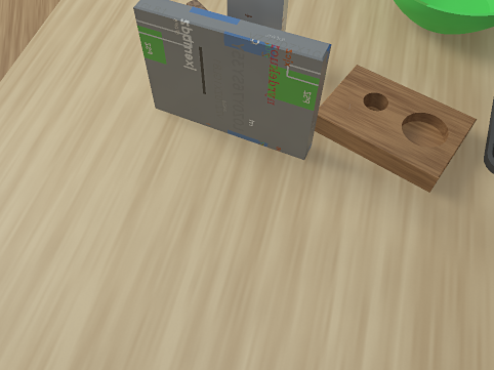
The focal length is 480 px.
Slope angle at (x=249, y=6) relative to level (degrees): 90
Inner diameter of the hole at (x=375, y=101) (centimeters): 1.4
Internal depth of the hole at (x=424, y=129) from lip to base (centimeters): 0.8
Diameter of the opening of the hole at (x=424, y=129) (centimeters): 2.5
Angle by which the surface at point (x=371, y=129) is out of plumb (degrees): 90
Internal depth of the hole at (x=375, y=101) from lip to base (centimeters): 1.2
